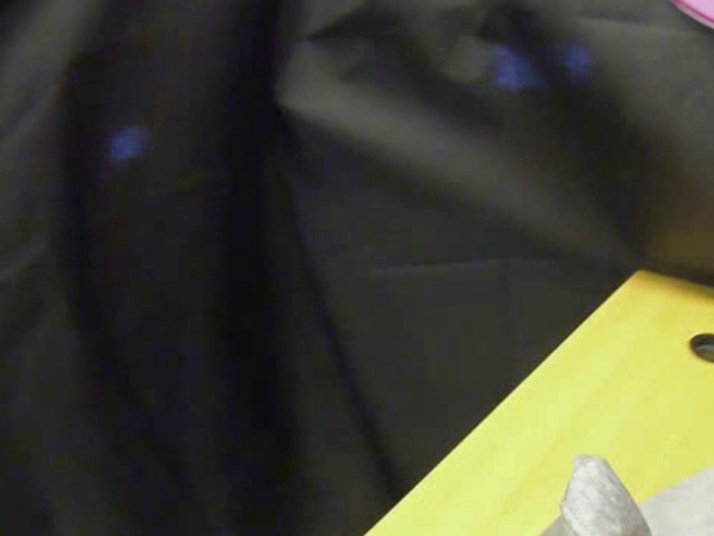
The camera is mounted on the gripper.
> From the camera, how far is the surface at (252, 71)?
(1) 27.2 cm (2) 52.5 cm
(2) 52.5 cm
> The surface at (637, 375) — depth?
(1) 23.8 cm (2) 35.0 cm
(2) 35.0 cm
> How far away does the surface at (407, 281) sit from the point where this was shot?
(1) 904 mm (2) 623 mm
(2) 623 mm
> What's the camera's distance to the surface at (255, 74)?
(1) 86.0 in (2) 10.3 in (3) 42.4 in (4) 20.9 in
(4) 20.9 in
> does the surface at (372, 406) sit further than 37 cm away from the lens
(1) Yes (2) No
(1) Yes
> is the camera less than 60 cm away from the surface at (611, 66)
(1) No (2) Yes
(2) Yes
